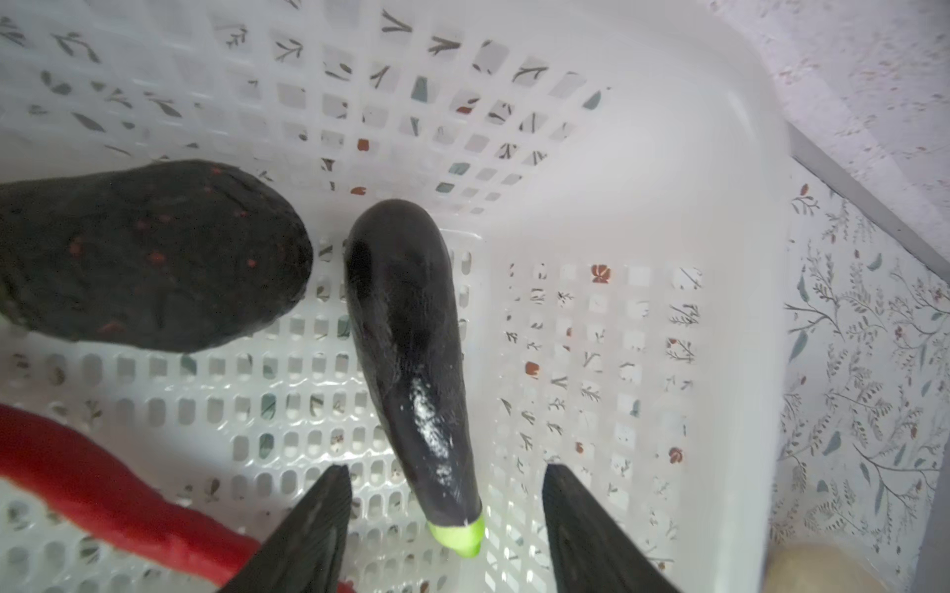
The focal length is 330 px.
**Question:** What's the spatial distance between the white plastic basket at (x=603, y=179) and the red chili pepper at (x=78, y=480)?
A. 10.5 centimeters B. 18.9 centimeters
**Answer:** B

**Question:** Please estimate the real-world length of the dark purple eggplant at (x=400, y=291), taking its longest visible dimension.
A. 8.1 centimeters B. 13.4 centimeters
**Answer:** B

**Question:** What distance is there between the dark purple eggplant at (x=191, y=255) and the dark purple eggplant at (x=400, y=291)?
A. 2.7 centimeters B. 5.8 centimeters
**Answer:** B

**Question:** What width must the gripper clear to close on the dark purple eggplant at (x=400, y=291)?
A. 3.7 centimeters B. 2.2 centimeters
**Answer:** A

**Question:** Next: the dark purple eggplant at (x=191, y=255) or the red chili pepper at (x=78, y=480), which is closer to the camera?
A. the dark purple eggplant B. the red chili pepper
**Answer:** A

